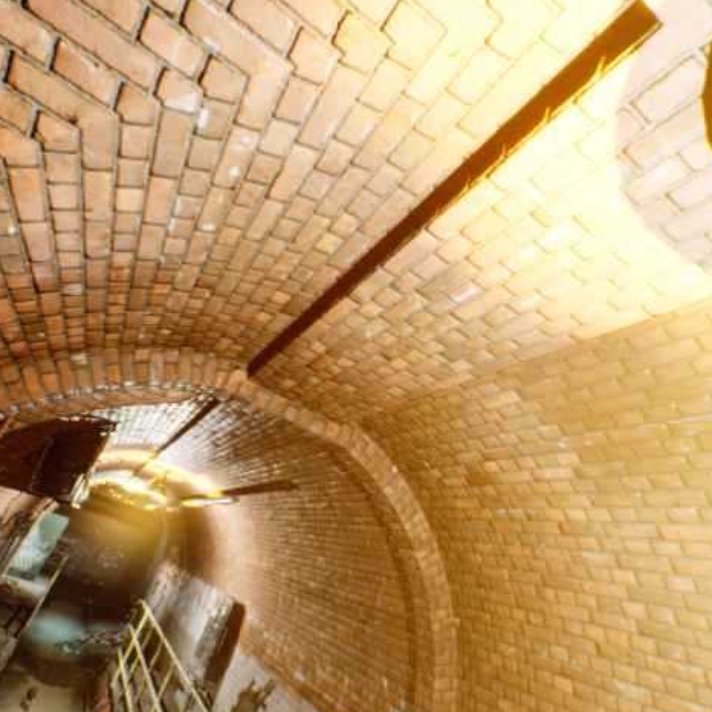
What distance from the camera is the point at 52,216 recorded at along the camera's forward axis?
1.75 m

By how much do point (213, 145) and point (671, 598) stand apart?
2.90 m

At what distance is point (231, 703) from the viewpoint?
24.6 feet

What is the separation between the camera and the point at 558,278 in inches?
66.0

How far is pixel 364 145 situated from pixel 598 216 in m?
0.73

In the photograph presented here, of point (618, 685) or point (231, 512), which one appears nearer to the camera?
point (618, 685)

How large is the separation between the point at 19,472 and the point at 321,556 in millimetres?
4526

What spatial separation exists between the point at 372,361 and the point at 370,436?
4.74ft

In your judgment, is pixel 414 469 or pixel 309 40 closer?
pixel 309 40

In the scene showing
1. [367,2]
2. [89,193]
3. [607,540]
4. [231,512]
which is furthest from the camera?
[231,512]

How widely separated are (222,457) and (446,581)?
3890mm

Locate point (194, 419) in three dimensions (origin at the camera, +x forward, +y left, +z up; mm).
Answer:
(5780, 1852, -759)

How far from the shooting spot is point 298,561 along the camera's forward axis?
708 cm

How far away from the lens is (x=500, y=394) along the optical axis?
2.67 metres

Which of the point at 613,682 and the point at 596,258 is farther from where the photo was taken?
the point at 613,682

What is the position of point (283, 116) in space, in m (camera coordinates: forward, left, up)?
(1.45, 0.20, 0.67)

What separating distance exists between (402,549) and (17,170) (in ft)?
12.1

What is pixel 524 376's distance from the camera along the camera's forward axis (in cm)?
244

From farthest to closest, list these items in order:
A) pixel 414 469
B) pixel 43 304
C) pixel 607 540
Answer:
pixel 414 469 → pixel 607 540 → pixel 43 304

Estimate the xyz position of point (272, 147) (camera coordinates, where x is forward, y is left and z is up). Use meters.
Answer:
(1.57, 0.25, 0.63)

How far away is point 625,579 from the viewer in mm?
2555

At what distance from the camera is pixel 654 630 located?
7.99 ft

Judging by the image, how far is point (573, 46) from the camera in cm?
117
